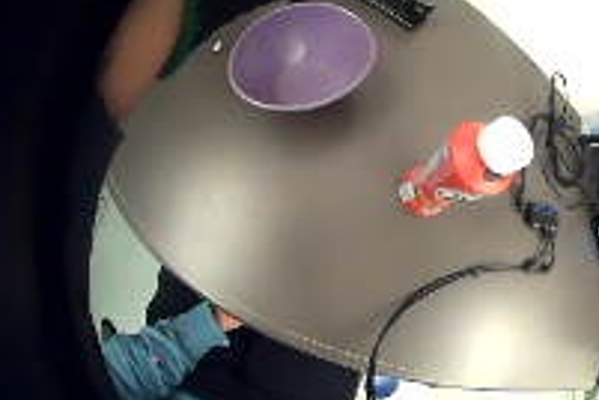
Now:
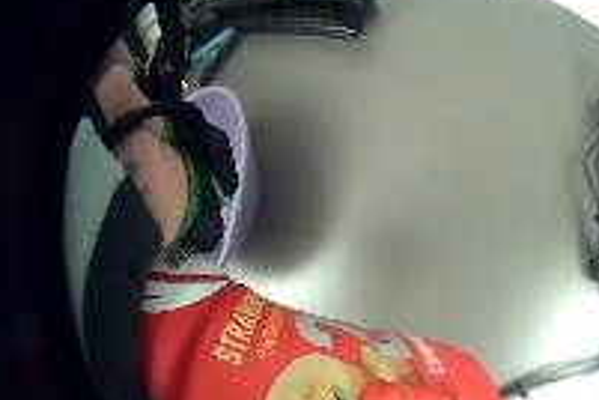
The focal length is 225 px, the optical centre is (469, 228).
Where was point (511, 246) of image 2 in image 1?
hidden
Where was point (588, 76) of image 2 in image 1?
[528, 101]
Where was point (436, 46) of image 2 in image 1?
[450, 59]
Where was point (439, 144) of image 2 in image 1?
[443, 107]
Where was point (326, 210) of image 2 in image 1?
[377, 115]
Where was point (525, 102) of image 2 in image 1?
[489, 104]
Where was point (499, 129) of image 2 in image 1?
[473, 112]
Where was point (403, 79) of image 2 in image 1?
[431, 69]
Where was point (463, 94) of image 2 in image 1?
[459, 88]
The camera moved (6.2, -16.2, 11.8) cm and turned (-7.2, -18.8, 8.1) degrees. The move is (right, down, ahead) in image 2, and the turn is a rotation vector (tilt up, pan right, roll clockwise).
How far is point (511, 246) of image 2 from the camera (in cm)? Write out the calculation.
Match in image 1: hidden, so can't triangulate
Estimated depth: about 21.3 cm
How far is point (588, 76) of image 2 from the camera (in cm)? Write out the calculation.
Match in image 1: (528, 101)
Lens distortion: too large to triangulate
Estimated depth: about 24.7 cm
